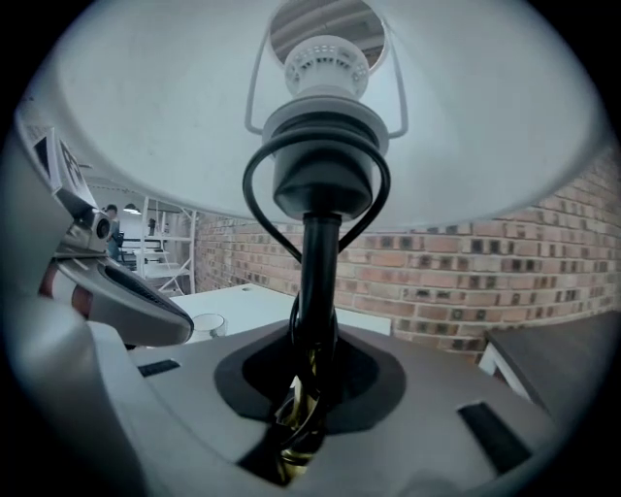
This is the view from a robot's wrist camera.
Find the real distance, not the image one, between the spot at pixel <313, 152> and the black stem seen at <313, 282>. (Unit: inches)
2.6 in

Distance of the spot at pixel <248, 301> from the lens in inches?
24.2 in

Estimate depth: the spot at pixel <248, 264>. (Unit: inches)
36.2 in

